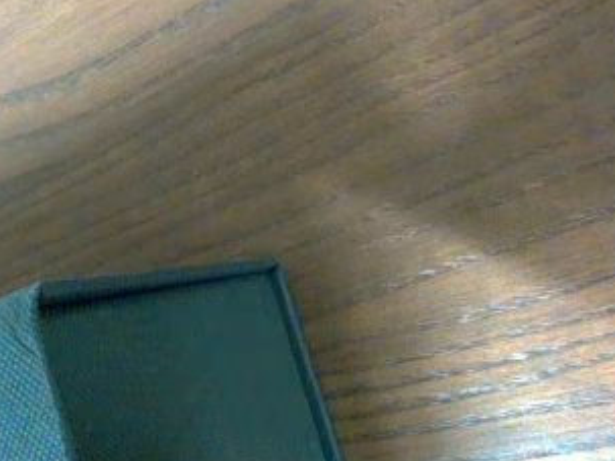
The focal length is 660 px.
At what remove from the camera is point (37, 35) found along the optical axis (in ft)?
0.612

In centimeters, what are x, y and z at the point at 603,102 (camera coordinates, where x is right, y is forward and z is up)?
(5.6, 13.7, 2.4)

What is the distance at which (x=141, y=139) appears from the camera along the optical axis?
174 millimetres

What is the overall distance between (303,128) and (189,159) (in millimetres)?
31

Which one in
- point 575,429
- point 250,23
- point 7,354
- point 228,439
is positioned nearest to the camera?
point 7,354

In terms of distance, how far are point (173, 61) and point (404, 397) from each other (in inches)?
3.98

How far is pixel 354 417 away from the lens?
15.4cm

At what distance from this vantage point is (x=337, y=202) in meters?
0.156

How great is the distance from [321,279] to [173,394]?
61 mm

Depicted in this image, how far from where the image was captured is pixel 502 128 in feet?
0.472

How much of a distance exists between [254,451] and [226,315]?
2.7 cm

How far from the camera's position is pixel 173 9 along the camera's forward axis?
17.1 centimetres

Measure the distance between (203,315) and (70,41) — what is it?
4.09 inches

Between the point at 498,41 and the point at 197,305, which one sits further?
the point at 498,41

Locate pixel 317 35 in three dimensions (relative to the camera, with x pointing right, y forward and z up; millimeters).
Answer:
(2, 158, 45)

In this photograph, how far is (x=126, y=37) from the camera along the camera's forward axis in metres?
0.176

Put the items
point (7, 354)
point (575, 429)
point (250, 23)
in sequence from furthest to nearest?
point (250, 23)
point (575, 429)
point (7, 354)

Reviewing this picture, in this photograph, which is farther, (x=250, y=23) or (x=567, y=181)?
(x=250, y=23)

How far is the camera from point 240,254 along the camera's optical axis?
0.538ft

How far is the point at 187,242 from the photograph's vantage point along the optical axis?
0.555 ft

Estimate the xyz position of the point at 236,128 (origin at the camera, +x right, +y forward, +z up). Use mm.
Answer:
(-18, 165, 25)
